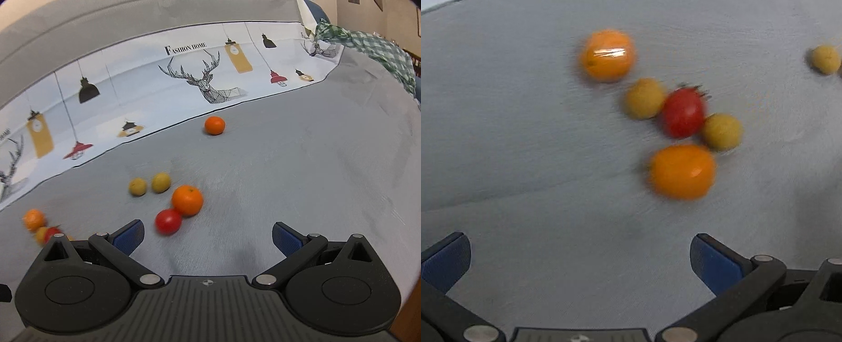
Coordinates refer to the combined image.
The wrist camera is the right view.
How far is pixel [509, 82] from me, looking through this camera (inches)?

9.5 inches

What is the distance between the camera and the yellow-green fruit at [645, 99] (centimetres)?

22.1 centimetres

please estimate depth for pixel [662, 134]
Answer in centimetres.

23.2 centimetres

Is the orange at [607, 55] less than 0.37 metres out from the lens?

Yes

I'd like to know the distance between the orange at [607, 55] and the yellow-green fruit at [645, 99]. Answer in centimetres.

4.0 centimetres

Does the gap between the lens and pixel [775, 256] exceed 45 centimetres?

No

